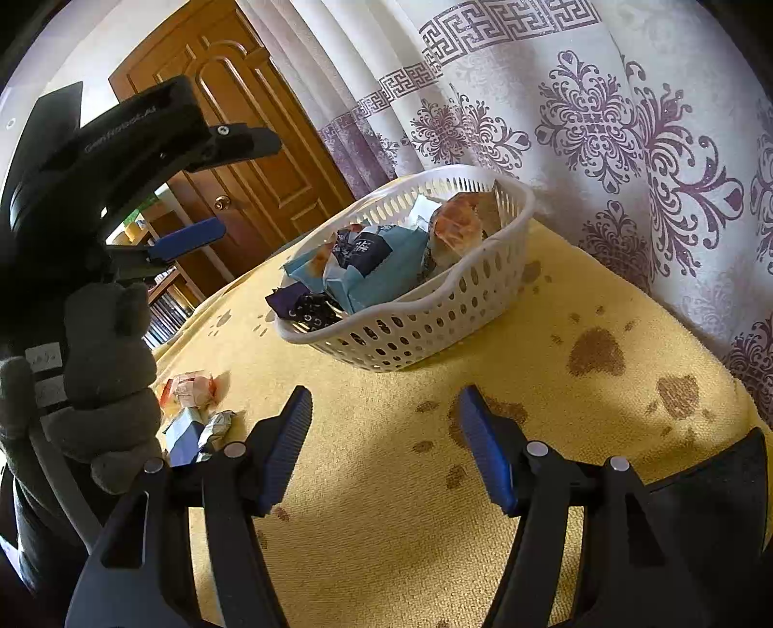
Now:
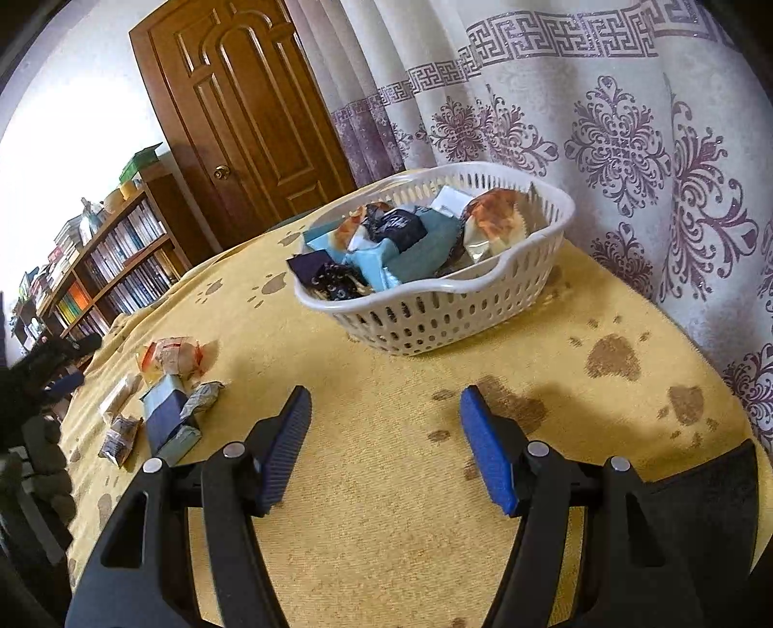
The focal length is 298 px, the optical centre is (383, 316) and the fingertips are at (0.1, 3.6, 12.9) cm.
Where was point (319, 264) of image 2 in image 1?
[296, 296]
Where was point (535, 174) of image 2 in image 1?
[510, 167]
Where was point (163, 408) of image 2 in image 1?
[183, 440]
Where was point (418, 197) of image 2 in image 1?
[394, 211]
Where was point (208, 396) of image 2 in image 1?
[222, 425]
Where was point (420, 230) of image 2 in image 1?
[384, 250]
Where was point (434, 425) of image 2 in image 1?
[419, 436]
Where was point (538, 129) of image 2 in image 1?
[505, 120]
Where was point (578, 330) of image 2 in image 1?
[559, 327]
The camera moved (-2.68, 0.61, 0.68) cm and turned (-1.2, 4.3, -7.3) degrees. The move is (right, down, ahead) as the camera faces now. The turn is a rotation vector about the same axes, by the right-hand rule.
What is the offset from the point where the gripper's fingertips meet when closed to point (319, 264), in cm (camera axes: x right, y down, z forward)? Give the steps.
Same point in image 1: (296, 296)
Lens distortion: small
Without the rotation = (296, 296) rotated by (1.2, -4.3, 7.3) degrees = (275, 277)
Parallax in x = 275 - 319 = -44 px
Pixels from centre = 275 - 383 = -108 px
Depth = (focal length * move right - pixels from centre * move ahead) / parallax = (298 * (-2.68) - (-108) * 0.68) / (-44) = (-798.64 - (-73.44)) / (-44) = -725.2 / (-44) = 16.5 cm
Right of the camera ~ -3.7 cm
Down from the camera ~ -3.0 cm
Offset = (right, down, depth) - fingertips = (-3.7, -3.0, 16.5) - (0.1, 3.6, 12.9) = (-3.8, -6.6, 3.6) cm
Between the fingers? no
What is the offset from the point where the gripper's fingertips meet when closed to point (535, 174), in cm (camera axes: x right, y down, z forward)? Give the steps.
Same point in image 1: (510, 167)
Lens distortion: too large to triangulate
Depth ~ 24.9 cm
Right of the camera ~ 15.4 cm
Down from the camera ~ -14.4 cm
Offset = (right, down, depth) - fingertips = (15.4, -14.4, 24.9) - (0.1, 3.6, 12.9) = (15.3, -18.0, 12.0) cm
Between the fingers? no
